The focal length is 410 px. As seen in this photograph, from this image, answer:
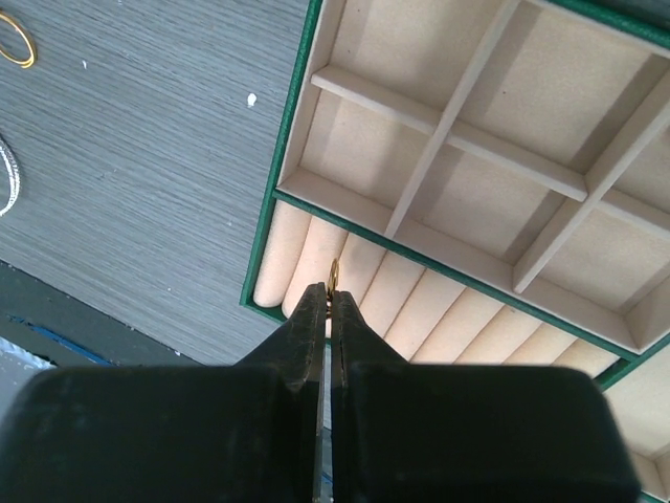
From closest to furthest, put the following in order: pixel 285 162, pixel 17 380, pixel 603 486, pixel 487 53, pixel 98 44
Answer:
pixel 603 486, pixel 487 53, pixel 285 162, pixel 98 44, pixel 17 380

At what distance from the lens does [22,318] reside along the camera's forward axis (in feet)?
1.053

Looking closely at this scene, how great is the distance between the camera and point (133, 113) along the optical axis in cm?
18.2

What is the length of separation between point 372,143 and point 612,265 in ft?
0.321

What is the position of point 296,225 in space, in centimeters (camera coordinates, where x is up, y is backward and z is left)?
(1.0, -16.6, 1.6)

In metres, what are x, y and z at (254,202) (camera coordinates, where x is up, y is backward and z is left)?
(0.022, -0.188, 0.038)

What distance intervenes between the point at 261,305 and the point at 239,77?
100 mm

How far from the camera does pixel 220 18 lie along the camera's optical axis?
0.482 ft

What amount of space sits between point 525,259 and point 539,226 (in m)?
0.013

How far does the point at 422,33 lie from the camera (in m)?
0.128

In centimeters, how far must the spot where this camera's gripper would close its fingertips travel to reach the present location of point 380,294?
3.2

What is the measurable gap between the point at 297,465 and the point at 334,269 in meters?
0.103

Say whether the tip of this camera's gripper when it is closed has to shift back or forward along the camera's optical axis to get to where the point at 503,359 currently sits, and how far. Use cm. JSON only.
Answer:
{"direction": "forward", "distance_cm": 2.0}

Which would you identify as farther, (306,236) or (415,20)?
(306,236)

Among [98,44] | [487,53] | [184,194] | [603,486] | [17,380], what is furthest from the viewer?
[17,380]

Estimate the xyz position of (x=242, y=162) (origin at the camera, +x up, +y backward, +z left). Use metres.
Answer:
(0.038, -0.178, 0.041)

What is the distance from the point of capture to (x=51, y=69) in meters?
0.183

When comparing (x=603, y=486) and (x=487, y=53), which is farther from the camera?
(x=487, y=53)

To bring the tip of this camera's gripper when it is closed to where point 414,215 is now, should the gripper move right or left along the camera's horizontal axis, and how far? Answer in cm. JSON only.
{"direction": "right", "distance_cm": 3.3}

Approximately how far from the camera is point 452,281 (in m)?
0.156

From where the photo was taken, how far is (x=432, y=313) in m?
0.168

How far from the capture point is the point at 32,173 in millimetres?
226

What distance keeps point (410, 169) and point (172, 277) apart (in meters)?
0.156

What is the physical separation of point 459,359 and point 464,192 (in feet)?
0.245

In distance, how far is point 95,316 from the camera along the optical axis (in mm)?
288

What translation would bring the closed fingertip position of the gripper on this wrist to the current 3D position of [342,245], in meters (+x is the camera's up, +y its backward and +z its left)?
(0.020, -0.017, -0.005)

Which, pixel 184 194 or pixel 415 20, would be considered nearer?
pixel 415 20
